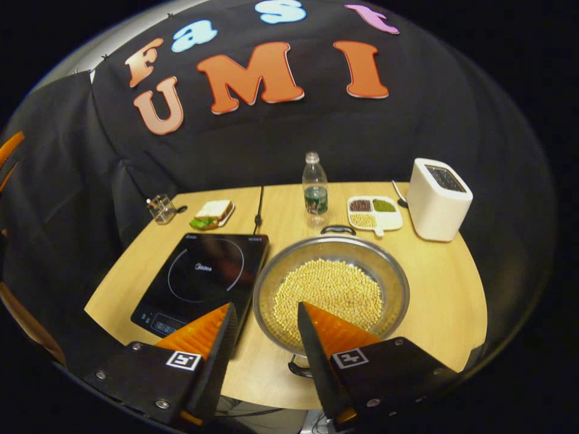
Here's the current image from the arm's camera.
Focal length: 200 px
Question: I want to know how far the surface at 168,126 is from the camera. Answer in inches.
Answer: 25.6in

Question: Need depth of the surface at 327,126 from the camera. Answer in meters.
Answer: 0.645m

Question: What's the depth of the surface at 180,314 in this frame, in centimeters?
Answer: 28.5cm

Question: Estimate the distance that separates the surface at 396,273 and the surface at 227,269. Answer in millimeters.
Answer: 328mm

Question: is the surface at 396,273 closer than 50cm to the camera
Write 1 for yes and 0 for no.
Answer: 1

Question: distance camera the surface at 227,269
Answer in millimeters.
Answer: 370mm

